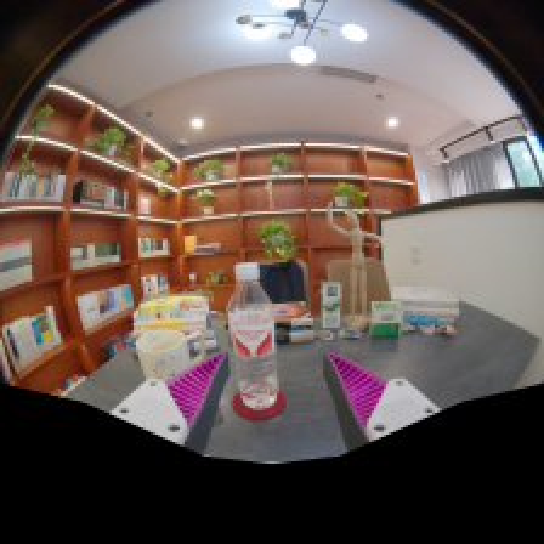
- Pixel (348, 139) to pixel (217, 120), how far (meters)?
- 1.62 m or so.
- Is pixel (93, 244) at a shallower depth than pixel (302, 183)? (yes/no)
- Yes.
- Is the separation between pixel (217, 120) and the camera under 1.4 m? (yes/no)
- No.
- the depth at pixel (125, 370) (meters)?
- 0.35 m or so.
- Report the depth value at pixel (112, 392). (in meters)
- Depth: 0.27 m.
